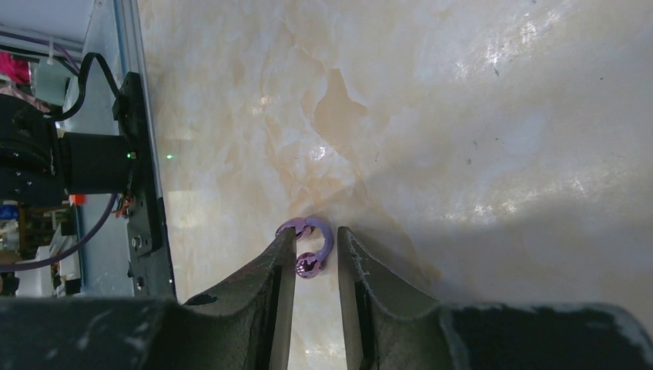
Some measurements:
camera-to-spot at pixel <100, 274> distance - 53cm
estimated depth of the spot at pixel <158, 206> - 34cm
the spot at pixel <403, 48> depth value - 13cm
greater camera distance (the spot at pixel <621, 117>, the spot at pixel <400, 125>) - the spot at pixel <400, 125>
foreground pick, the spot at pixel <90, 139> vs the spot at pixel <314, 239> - the spot at pixel <314, 239>
